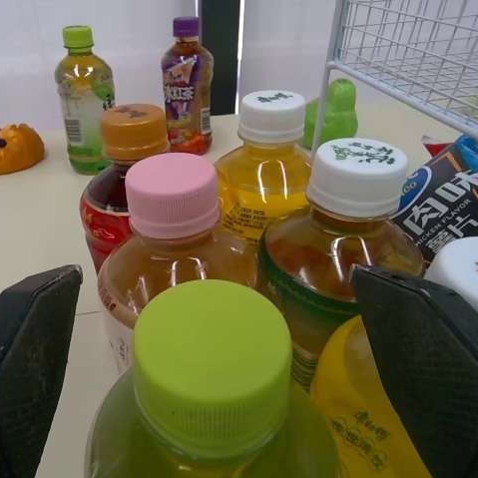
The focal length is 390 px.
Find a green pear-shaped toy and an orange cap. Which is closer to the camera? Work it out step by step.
Green pear-shaped toy: pixel (340, 119), depth ≈ 47.8 cm
Orange cap: pixel (133, 129), depth ≈ 16.7 cm
Compare the depths: 16.7 < 47.8
Closer to the camera: orange cap
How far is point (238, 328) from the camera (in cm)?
7.4
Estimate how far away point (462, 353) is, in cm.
6.3
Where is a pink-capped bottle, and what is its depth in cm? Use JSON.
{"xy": [179, 243], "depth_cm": 13.2}
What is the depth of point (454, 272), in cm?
8.0
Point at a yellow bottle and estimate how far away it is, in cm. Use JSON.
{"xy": [263, 175], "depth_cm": 18.7}
